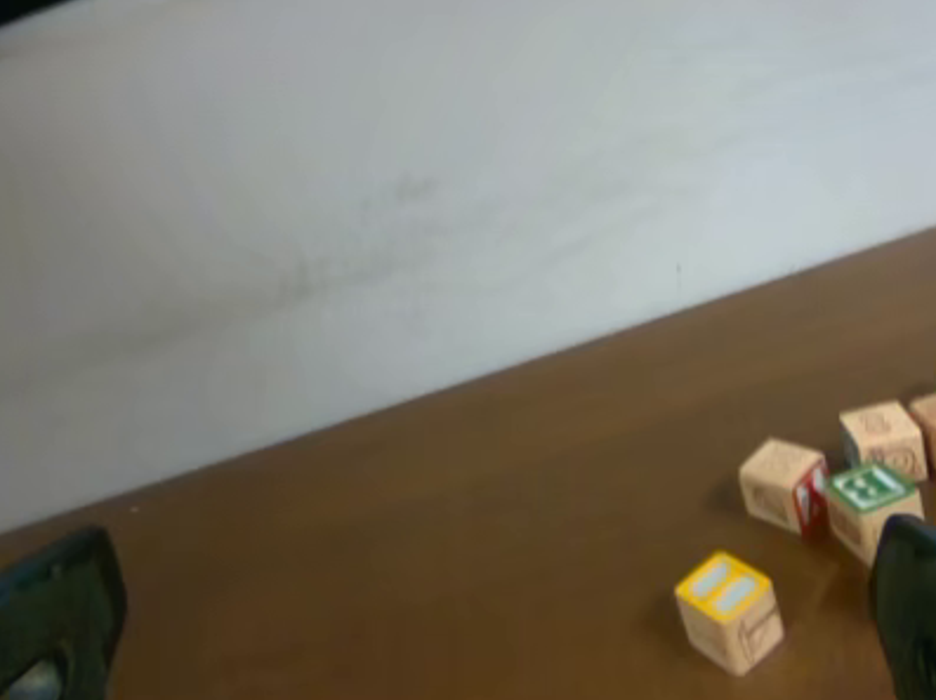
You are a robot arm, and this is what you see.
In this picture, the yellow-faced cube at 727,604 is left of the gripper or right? right
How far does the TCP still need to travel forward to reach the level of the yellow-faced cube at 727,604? 154 mm
